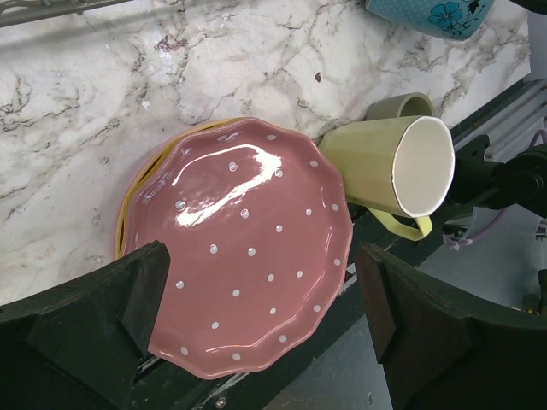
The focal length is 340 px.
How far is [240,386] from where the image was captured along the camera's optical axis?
1.124 feet

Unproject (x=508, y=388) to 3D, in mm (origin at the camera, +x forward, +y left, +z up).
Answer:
(58, -41, -31)

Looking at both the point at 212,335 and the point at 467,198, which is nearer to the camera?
the point at 212,335

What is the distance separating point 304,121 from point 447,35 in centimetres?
16.2

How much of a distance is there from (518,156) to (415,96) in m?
0.15

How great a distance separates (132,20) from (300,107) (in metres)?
0.16

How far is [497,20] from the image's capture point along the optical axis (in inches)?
19.54

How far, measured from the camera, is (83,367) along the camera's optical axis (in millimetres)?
86

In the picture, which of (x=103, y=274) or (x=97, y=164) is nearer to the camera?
(x=103, y=274)

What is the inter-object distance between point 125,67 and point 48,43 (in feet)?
0.15

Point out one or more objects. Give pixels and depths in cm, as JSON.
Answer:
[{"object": "pink dotted plate", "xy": [240, 247], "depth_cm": 26.3}]

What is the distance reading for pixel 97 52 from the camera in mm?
232

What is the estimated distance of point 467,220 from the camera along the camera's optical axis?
534 mm

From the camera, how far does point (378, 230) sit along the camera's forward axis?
1.389ft

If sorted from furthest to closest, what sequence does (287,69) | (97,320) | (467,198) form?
(467,198) > (287,69) > (97,320)

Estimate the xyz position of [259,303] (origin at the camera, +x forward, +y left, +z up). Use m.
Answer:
(0.280, 0.014, -0.079)

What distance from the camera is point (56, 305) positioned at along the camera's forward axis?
7.9cm

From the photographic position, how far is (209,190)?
24.2 centimetres
